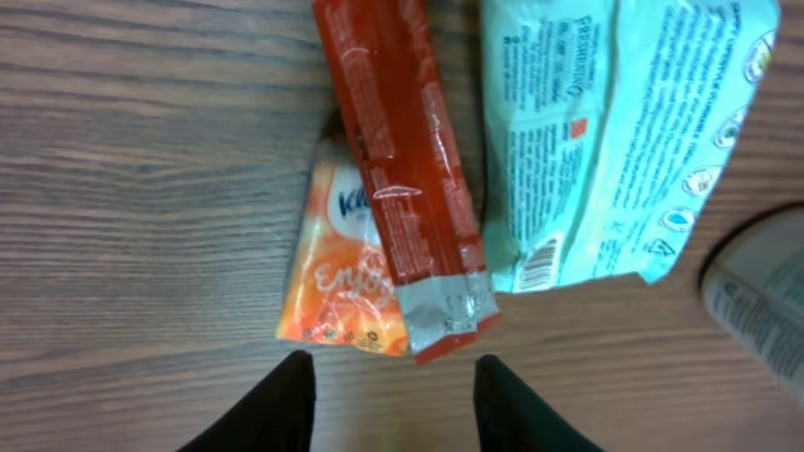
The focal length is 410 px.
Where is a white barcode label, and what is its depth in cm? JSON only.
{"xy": [537, 271], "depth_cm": 15.4}
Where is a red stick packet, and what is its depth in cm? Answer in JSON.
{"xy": [374, 32], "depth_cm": 9.9}
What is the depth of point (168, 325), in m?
0.179
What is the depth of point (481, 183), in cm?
15.4
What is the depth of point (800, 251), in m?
0.152
